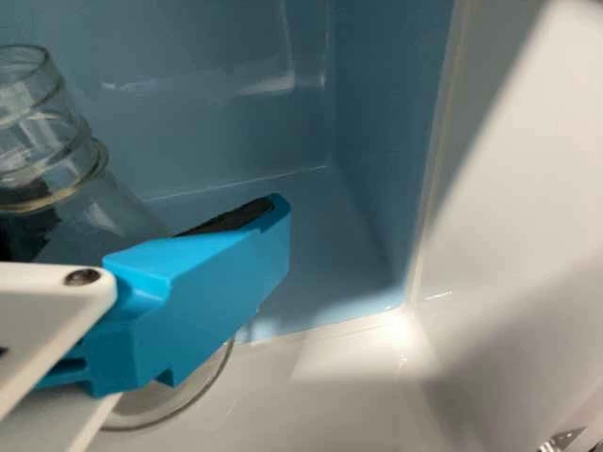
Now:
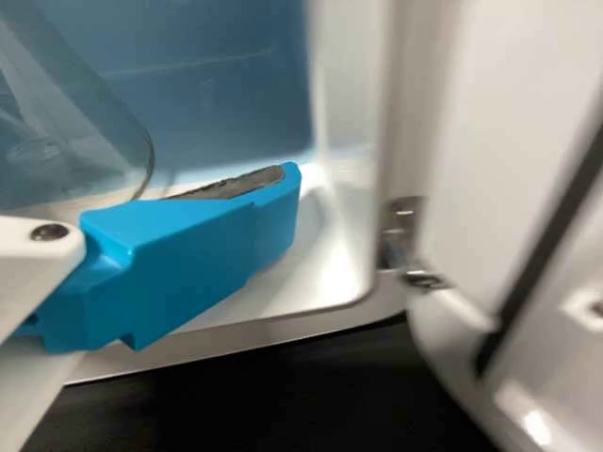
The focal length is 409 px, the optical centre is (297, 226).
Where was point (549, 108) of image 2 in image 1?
out of view
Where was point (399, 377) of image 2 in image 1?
out of view
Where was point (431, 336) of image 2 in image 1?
out of view
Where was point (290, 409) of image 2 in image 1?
out of view
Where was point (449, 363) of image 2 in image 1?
out of view
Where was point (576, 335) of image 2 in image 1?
out of view
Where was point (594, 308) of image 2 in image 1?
out of view
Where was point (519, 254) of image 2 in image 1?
out of view
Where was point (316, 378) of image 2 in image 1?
out of view
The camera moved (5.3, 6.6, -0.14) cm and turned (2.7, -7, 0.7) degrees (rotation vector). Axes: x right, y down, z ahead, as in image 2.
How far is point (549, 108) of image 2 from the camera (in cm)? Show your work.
In image 1: out of view, so can't triangulate
Estimated depth ~ 7.5 cm
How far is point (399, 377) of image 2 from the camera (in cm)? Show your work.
In image 1: out of view, so can't triangulate
Estimated depth ~ 17.0 cm
